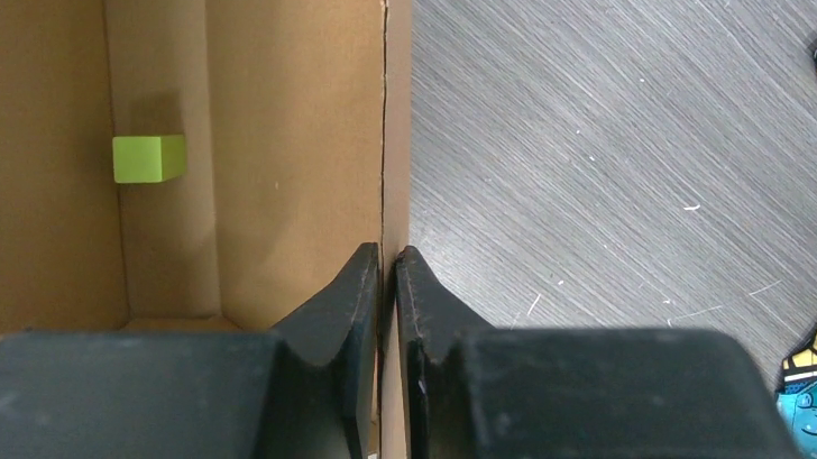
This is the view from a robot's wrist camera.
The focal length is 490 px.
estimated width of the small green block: 2.6 centimeters
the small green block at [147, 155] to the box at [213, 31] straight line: 7.8 centimeters
